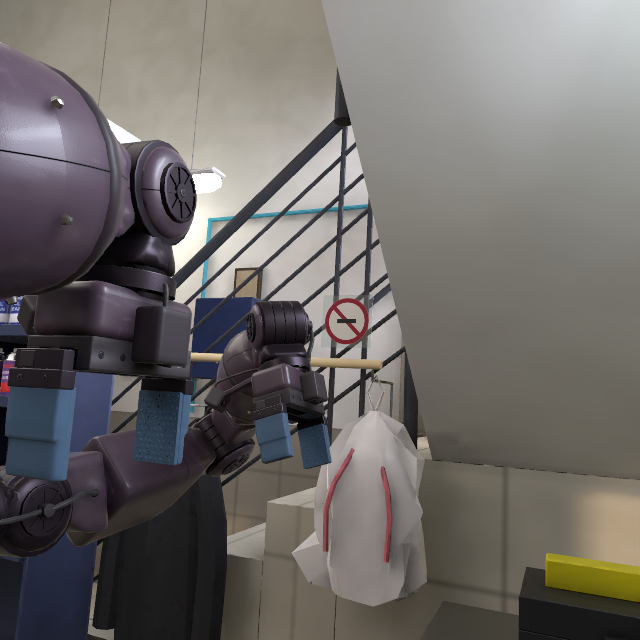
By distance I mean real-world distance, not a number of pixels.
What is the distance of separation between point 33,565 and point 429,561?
1.131 m

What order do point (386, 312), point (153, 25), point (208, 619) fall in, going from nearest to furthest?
point (208, 619)
point (386, 312)
point (153, 25)

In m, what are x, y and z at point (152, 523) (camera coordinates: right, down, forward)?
(-0.498, 0.605, 1.675)

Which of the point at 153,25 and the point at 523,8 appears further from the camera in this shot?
the point at 153,25

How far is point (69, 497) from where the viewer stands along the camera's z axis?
2.320 feet

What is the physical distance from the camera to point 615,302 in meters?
1.040

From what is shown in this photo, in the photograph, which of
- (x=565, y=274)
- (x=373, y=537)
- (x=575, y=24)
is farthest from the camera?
(x=373, y=537)

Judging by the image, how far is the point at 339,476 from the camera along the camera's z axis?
1.429 m

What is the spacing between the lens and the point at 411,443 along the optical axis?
144.9cm

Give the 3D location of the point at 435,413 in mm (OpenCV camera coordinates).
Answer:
(288, 233, 1405)

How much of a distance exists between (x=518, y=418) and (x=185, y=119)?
362.9 centimetres

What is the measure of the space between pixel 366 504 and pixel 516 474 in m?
0.397

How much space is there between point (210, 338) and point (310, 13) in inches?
91.68

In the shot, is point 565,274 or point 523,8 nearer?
point 523,8

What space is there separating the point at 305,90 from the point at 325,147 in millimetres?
460

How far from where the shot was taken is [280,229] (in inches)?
145.95

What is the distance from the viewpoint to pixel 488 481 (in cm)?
147.4

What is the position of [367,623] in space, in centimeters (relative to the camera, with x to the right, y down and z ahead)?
(13.0, 83.1, 154.4)

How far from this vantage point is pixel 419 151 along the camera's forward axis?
959mm

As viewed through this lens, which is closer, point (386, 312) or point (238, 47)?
point (386, 312)

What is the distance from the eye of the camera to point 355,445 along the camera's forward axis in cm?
145.2

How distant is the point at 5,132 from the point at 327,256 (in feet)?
10.959

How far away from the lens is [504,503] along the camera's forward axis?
1.451 m
